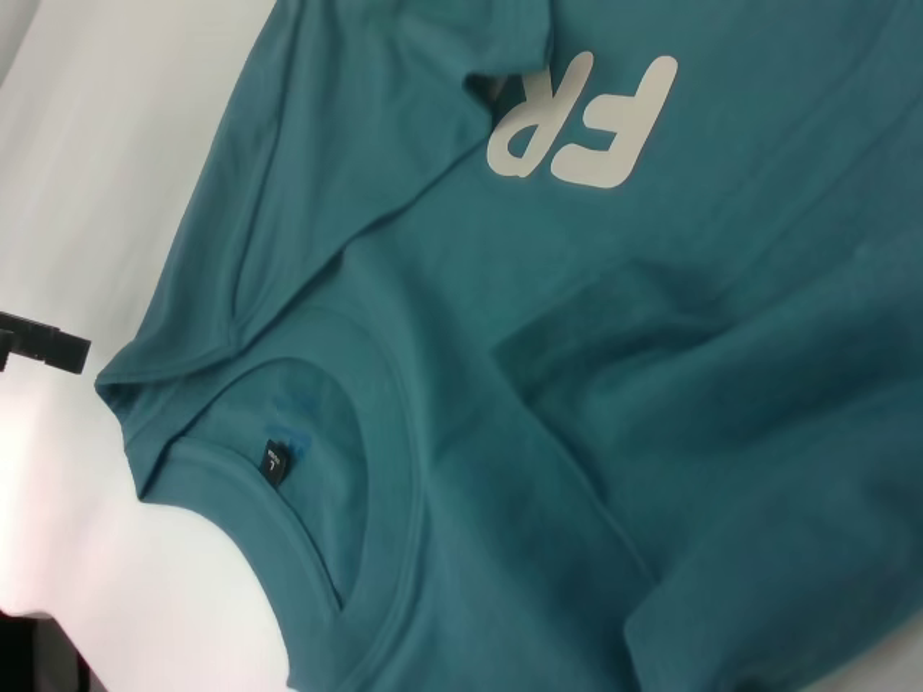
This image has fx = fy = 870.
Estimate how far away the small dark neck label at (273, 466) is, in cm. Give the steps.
True size: about 1.5 cm
Opposite edges: (269, 480), (281, 445)
Size in the image = sqrt((281 - 269)^2 + (480 - 445)^2) = 37 px
Depth = focal length * true size / size in the image = 870 * 1.5 / 37 = 35.3 cm
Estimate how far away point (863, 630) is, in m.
0.205
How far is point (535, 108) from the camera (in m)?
0.321
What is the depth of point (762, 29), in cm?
27.0
